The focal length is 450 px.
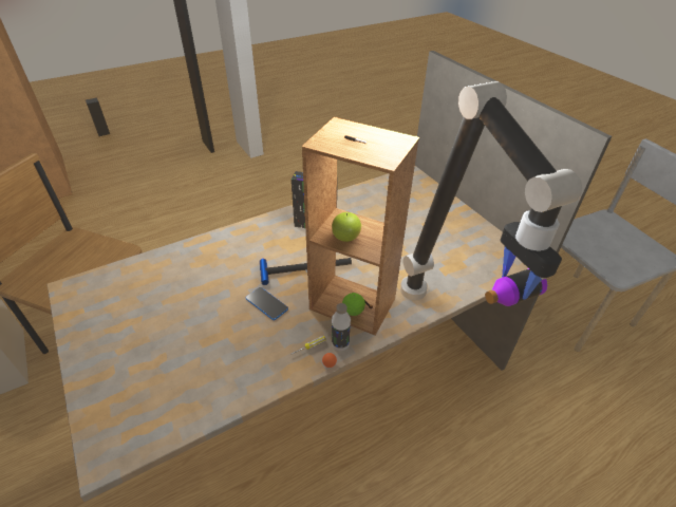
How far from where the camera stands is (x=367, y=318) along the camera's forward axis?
4.794ft

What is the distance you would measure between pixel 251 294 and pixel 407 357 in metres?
0.95

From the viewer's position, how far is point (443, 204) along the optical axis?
1221 mm

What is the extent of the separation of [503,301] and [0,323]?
6.772ft

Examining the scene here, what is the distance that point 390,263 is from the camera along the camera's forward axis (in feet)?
4.23

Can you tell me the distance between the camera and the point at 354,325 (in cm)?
144.2

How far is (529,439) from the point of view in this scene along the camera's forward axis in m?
1.87

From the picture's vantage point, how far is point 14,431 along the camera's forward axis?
187.0cm

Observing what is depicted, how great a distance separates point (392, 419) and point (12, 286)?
65.15 inches

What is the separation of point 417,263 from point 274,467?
3.307ft

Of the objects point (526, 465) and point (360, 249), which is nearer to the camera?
point (360, 249)

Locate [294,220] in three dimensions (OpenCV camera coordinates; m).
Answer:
(-0.173, -0.131, 1.792)

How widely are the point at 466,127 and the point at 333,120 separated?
0.35 metres

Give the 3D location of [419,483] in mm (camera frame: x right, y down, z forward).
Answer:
(314, 880, 1742)

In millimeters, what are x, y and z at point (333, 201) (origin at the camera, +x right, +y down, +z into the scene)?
(-14, -157, 1363)

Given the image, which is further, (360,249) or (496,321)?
(496,321)

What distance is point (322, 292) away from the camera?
1.53m

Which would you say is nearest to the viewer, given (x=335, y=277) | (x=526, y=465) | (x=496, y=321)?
(x=335, y=277)

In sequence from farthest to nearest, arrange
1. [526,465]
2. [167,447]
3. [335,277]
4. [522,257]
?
[526,465], [335,277], [167,447], [522,257]

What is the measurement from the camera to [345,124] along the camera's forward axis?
3.876 ft

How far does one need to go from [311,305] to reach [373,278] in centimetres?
26.2

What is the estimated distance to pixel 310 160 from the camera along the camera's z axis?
3.716 feet

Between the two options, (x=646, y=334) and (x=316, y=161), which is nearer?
(x=316, y=161)
